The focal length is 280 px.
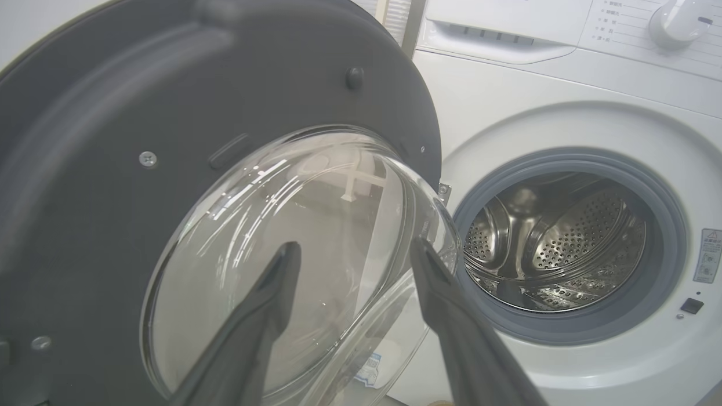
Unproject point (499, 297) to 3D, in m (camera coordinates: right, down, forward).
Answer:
(0.247, 0.168, 0.496)

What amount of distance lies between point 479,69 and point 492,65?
1.7 centimetres

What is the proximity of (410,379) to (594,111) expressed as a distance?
58.0 centimetres

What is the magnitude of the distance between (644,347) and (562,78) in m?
0.435

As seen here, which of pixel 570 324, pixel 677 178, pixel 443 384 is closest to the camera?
pixel 677 178

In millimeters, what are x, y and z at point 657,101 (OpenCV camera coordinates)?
(355, -122, 327)

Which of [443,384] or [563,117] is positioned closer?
[563,117]

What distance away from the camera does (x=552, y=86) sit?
0.366 metres

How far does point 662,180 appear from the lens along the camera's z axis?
13.99 inches

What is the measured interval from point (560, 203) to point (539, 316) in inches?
8.26

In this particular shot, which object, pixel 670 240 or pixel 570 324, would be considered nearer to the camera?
pixel 670 240

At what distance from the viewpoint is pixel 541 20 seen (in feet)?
1.160

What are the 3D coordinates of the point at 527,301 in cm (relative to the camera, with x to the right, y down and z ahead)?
(29.4, 17.5, 49.0)

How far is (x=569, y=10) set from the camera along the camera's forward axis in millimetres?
341

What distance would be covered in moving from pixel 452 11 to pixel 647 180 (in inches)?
13.51

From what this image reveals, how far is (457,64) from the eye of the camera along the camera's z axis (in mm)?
400

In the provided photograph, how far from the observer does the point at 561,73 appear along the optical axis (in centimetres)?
35.9

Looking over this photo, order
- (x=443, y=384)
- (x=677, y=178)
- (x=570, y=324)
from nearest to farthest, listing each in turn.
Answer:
(x=677, y=178) < (x=570, y=324) < (x=443, y=384)

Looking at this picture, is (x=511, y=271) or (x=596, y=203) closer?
(x=596, y=203)

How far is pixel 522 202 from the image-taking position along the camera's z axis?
0.442 meters

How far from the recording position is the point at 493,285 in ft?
1.617

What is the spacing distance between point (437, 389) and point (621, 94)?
0.591 meters

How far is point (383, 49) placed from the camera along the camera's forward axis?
0.717 feet
